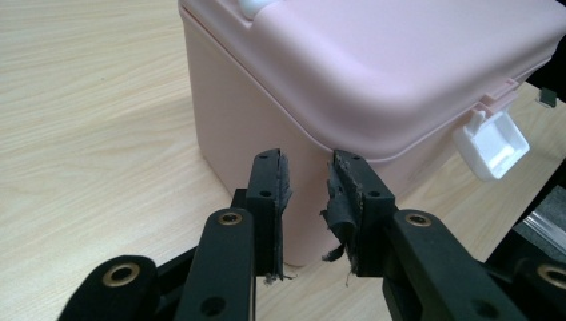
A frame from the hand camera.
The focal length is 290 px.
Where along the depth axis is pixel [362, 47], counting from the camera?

roughly 0.110 m

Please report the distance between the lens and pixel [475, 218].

roughly 0.258 m

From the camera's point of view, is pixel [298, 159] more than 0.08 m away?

yes

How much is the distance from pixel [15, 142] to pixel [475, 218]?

roughly 0.399 m

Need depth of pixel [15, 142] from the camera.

roughly 0.236 m

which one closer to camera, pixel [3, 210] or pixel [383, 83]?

pixel [383, 83]

